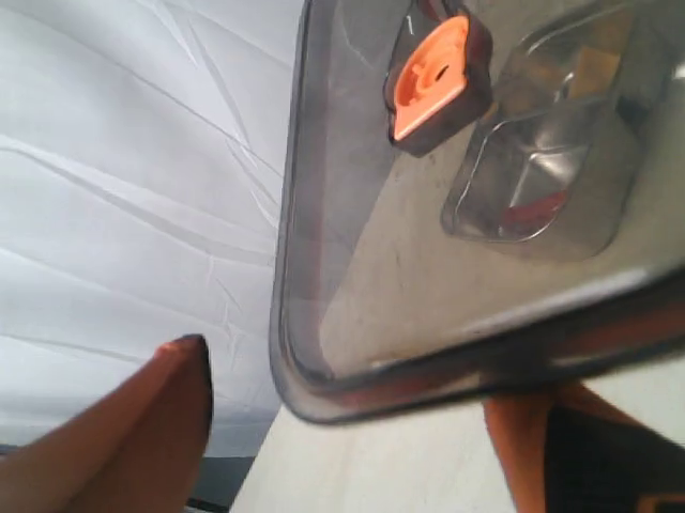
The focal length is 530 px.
From where the picture was taken, pixel (668, 171) is about 376 mm away.
From where the picture was taken, pixel (594, 228) is about 376 mm away.
From where the picture was taken, pixel (173, 177) is about 746 mm away.
From where the picture was taken, pixel (275, 139) is about 801 mm away.
